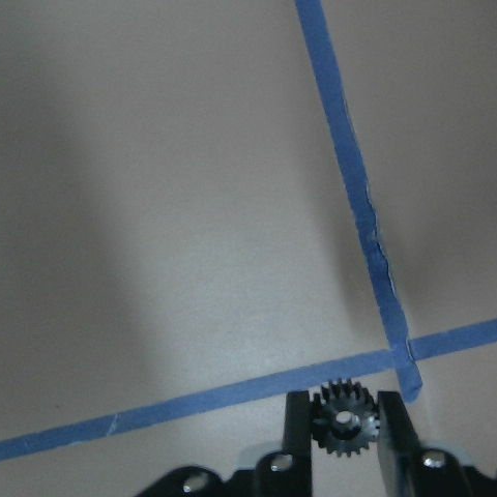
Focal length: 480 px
Measured across, the bearing gear near column 345, row 416 comes to 1.9 centimeters.
The bearing gear near column 345, row 416 sits 14.4 centimeters from the camera.
